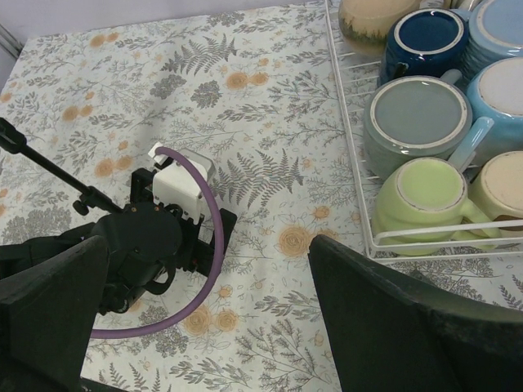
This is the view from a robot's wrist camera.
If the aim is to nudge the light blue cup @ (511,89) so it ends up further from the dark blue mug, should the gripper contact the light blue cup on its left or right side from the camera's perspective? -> left
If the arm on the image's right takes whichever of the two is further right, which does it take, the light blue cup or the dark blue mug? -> the light blue cup
